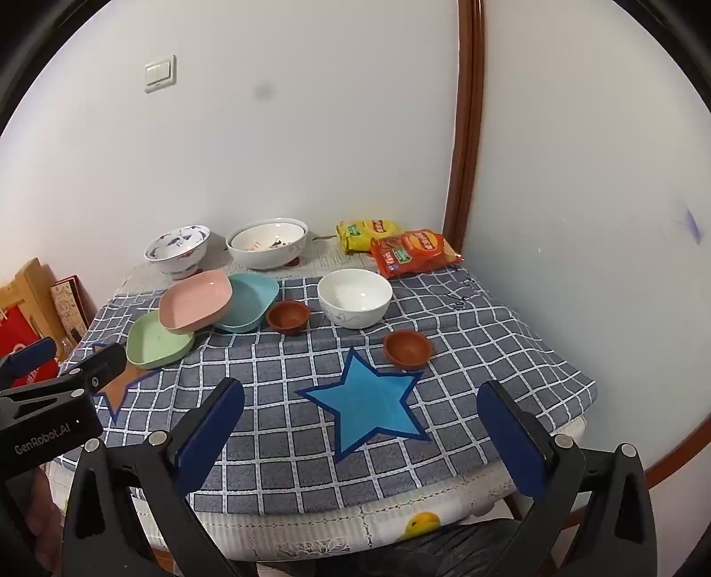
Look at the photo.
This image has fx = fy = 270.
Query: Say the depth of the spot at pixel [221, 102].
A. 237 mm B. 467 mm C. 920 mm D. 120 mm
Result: B.
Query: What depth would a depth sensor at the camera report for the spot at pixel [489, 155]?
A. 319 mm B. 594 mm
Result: B.
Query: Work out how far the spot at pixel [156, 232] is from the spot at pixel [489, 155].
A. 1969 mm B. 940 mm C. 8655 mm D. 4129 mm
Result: B.
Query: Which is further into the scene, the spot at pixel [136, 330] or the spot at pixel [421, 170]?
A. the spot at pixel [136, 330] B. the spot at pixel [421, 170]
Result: B.
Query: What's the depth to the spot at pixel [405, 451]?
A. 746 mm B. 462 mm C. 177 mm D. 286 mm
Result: D.
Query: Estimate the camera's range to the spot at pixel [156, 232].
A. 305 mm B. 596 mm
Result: B.
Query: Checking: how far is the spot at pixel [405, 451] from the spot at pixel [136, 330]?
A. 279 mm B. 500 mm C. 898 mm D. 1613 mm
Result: B.
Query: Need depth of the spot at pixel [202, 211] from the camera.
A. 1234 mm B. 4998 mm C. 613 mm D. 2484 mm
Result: C.
